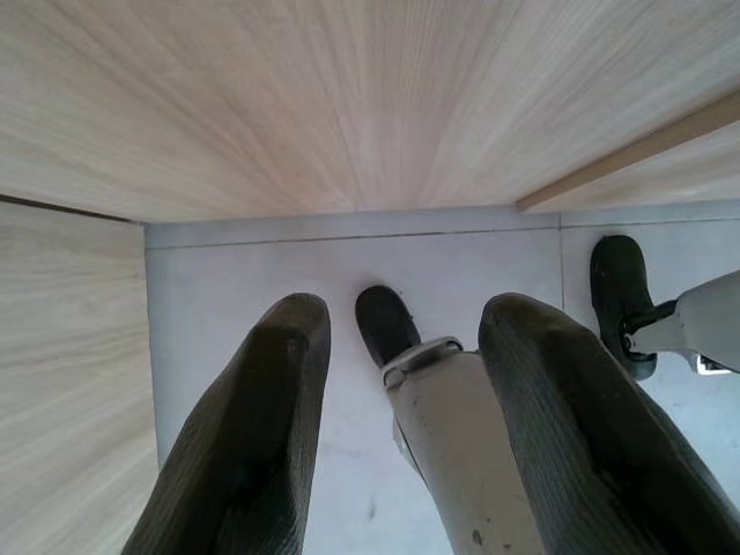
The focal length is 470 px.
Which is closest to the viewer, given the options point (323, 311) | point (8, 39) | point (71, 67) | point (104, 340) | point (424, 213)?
point (323, 311)

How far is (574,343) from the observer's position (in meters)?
0.07

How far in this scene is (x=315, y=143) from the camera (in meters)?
0.30

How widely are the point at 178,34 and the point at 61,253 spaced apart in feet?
1.35

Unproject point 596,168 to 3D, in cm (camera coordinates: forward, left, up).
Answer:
(38.5, -18.2, 8.9)

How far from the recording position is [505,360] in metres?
0.09

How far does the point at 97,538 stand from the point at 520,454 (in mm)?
602

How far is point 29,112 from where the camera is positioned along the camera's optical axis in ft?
0.73

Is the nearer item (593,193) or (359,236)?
(593,193)

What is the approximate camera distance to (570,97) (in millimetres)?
234

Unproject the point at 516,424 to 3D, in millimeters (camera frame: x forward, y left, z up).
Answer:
(87, -26, -28)

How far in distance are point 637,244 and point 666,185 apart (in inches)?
8.84

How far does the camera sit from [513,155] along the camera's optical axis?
35.2 centimetres

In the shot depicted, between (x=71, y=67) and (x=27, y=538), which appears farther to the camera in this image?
(x=27, y=538)

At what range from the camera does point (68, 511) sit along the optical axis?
47.3cm

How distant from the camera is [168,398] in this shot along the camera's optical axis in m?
0.67

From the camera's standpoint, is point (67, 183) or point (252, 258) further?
point (252, 258)

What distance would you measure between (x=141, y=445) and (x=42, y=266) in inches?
11.09

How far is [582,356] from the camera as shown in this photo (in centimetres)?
7.0

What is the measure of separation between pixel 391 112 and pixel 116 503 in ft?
1.85

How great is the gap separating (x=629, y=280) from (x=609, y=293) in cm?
3.0

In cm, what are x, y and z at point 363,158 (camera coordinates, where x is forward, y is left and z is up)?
(34.4, 0.8, 8.6)

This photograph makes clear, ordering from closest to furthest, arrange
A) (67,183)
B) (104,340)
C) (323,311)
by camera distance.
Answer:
(323,311) < (67,183) < (104,340)
